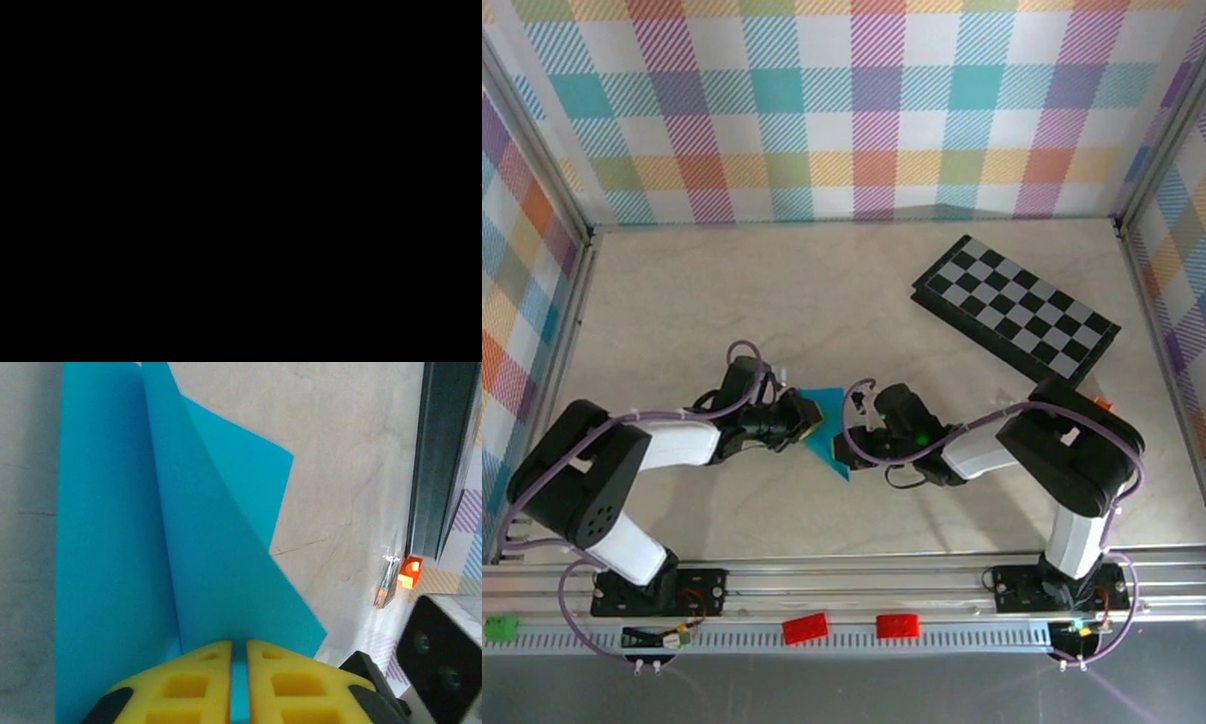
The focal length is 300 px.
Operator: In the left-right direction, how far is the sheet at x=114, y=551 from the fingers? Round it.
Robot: For the sheet at x=114, y=551: 3 cm to the left.
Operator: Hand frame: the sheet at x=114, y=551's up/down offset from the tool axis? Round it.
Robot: Shift 4 cm up to line up.
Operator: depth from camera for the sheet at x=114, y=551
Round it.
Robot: The depth is 7 cm.
